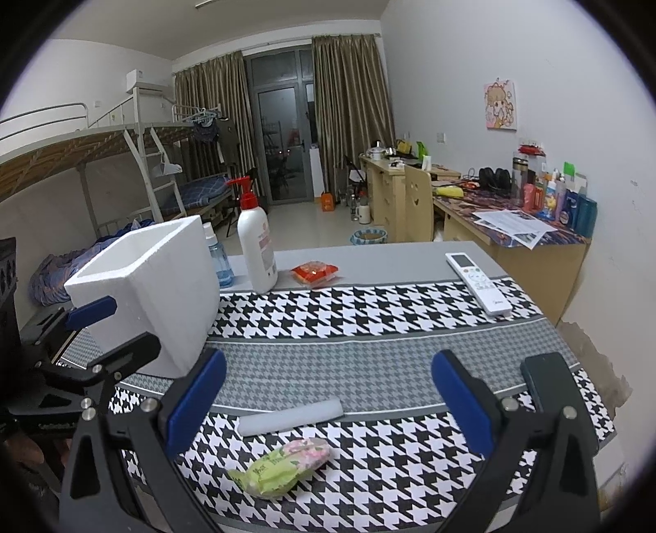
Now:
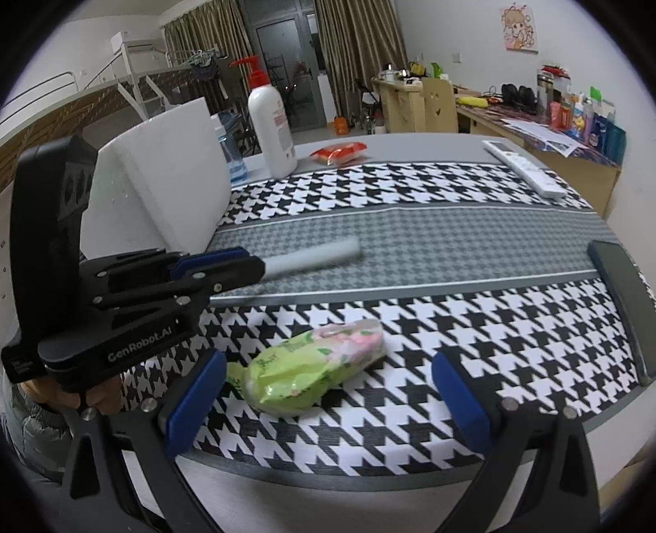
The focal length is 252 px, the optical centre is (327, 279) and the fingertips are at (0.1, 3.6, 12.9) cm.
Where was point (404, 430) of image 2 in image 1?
[336, 507]
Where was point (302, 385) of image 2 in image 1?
[284, 482]
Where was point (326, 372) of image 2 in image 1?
[297, 474]
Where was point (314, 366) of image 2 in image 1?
[290, 472]
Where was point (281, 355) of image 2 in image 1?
[268, 466]
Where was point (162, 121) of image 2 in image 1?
[166, 248]
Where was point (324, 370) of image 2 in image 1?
[296, 473]
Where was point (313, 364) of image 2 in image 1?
[289, 470]
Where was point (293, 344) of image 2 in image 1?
[274, 459]
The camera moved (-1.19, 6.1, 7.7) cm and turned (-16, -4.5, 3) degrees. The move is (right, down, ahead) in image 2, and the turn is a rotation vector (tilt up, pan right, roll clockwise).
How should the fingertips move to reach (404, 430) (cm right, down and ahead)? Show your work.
Match in image 1: (336, 507)
Lens distortion: too large to triangulate
Depth ≈ 11.3 cm
Right of the camera ≈ 4.1 cm
Down from the camera ≈ 8.1 cm
Offset = (right, down, depth) − fingertips = (4.1, 8.1, 11.3) − (0.1, 3.6, 12.9) = (4.0, 4.5, -1.6) cm
Between the fingers? no
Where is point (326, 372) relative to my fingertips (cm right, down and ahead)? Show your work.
Match in image 1: (297, 474)
Lens distortion: too large to triangulate
Depth ≈ 11.4 cm
Right of the camera ≈ -0.1 cm
Down from the camera ≈ 4.4 cm
Offset = (right, down, depth) − fingertips = (-0.1, 4.4, 11.4) − (0.1, 3.6, 12.9) = (-0.2, 0.8, -1.5) cm
Between the fingers? yes
